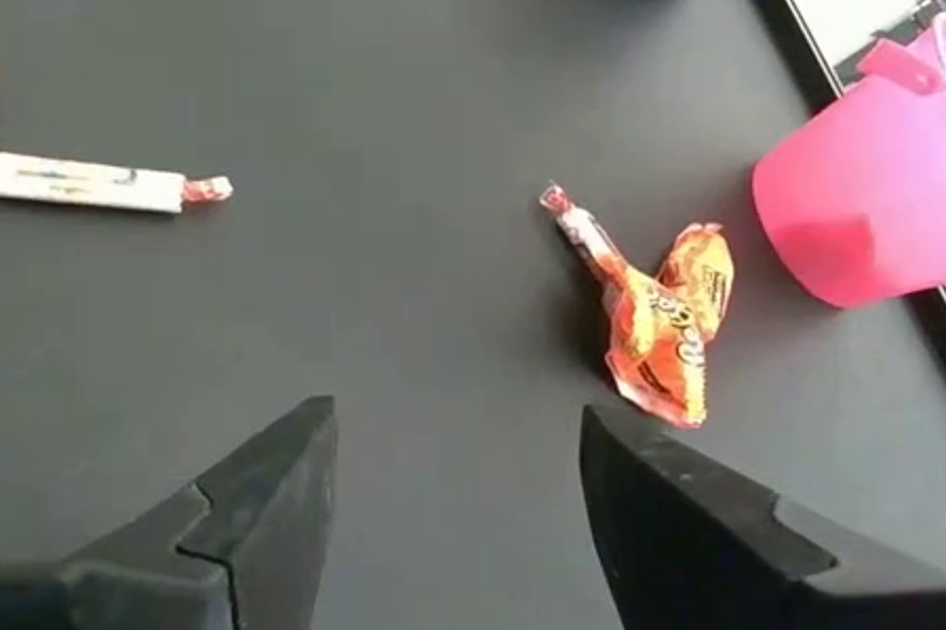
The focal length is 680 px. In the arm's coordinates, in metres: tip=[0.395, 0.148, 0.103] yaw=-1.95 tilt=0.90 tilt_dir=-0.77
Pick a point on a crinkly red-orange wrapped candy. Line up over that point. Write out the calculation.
Crinkly red-orange wrapped candy: at (666, 321)
Spot straight below the gripper: (273, 518)
Error right in the picture ≈ 0.154 m
Error up in the picture ≈ 0.087 m
Picture right, in the arm's axes = (cos(yaw), sin(yaw)) = (cos(-1.95), sin(-1.95)) = (-0.370, -0.929)
Picture up, in the arm's axes = (-sin(yaw), cos(yaw)) = (0.929, -0.370)
Move = error right · picture right + error up · picture up = 0.154 · (-0.370, -0.929) + 0.087 · (0.929, -0.370) = (0.024, -0.175) m
New position = tip + move = (0.395, 0.148) + (0.024, -0.175) = (0.419, -0.027) m
Length of the move = √(0.024² + (-0.175)²) = 0.177 m
Lined up before moving (within 0.02 m)? 0.177 ≥ 0.02, so no
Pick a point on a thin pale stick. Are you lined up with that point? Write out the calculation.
Thin pale stick: at (578, 226)
Spot straight below the gripper: (273, 518)
Error right in the picture ≈ 0.130 m
Error up in the picture ≈ 0.137 m
Picture right, in the arm's axes = (cos(yaw), sin(yaw)) = (cos(-1.95), sin(-1.95)) = (-0.370, -0.929)
Picture up, in the arm's axes = (-sin(yaw), cos(yaw)) = (0.929, -0.370)
Move = error right · picture right + error up · picture up = 0.130 · (-0.370, -0.929) + 0.137 · (0.929, -0.370) = (0.079, -0.171) m
New position = tip + move = (0.395, 0.148) + (0.079, -0.171) = (0.474, -0.023) m
Length of the move = √(0.079² + (-0.171)²) = 0.188 m
Lined up (within 0.02 m)? 0.188 ≥ 0.02, so no
